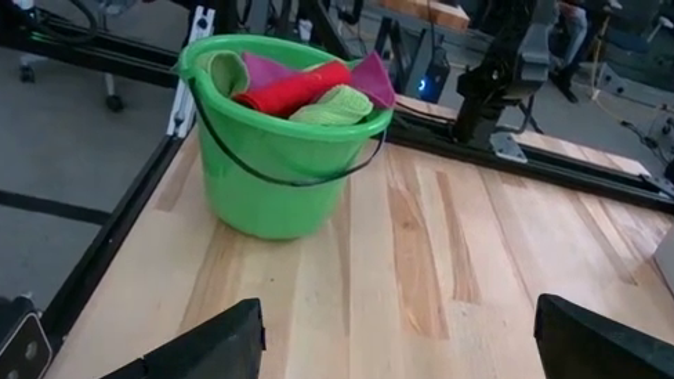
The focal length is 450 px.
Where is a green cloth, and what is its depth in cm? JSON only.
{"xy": [343, 105], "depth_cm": 32.0}
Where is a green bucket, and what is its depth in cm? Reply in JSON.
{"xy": [278, 161], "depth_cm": 32.0}
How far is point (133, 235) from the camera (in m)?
0.365
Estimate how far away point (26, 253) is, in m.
1.314
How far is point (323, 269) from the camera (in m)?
0.399
